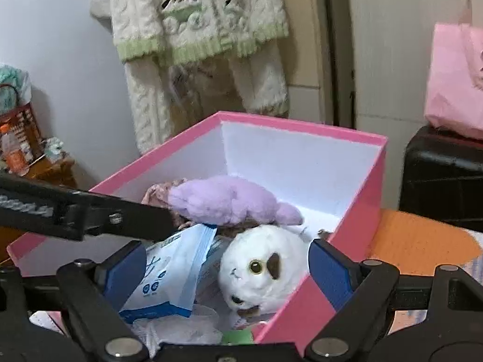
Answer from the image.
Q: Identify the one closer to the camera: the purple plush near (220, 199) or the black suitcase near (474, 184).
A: the purple plush
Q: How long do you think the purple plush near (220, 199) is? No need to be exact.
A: roughly 4 in
